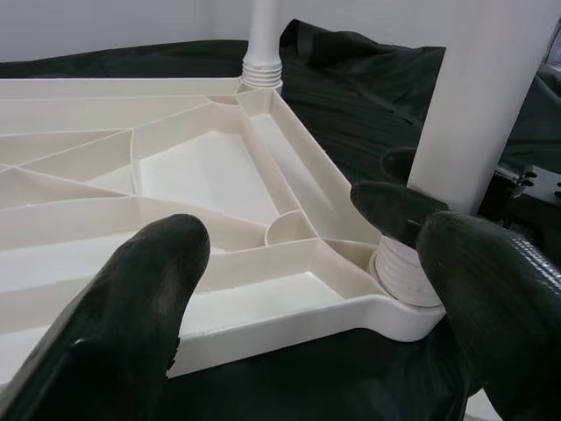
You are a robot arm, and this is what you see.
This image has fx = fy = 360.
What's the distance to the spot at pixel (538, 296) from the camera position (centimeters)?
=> Approximately 6.1 centimeters.
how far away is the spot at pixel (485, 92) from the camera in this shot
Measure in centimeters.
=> The camera is 15.1 centimeters from the spot at pixel (485, 92).
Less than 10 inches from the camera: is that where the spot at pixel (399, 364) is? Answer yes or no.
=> Yes.
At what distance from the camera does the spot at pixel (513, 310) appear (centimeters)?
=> Roughly 6.4 centimeters from the viewpoint.
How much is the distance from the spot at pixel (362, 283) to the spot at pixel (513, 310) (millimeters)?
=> Roughly 153 millimeters in a straight line.
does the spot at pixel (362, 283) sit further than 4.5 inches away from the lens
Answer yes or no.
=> Yes.
